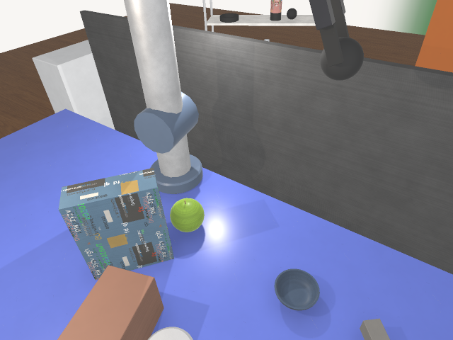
Input: Find the depth of the ball at (349, 62). Answer in cm. Round it. Answer in JSON.
Output: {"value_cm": 49}
Input: Estimate how far from the lens the bowl at (296, 289) is. Answer in cm. Round it. Answer in JSON.
Output: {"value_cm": 60}
Input: Checking: how far is the box at (117, 221) from my camera right now, in cm? Round it. Answer in JSON.
Output: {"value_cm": 56}
Input: Let me know the depth of point (73, 39). Answer in cm. Round it. Answer in JSON.
Output: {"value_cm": 434}
